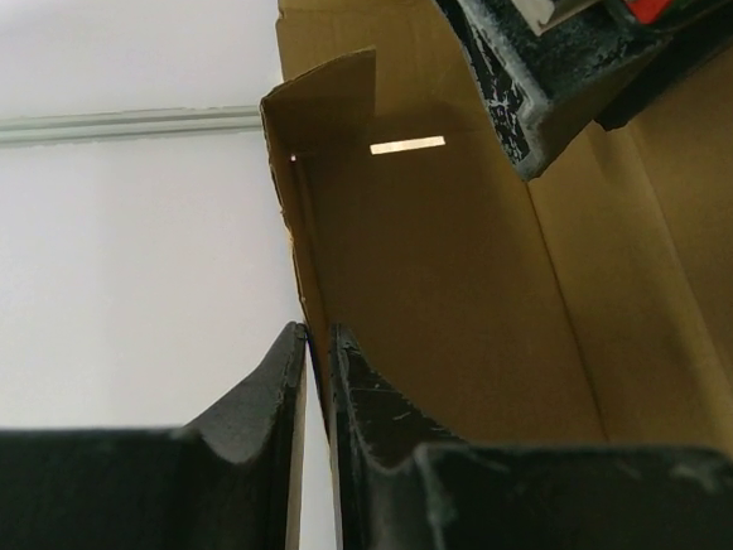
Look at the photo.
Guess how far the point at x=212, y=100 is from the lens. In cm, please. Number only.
82.5

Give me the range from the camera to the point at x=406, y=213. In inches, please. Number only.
7.9

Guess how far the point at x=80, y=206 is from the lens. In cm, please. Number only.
76.4

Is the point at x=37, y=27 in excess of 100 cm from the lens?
No

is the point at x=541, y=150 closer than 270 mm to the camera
Yes

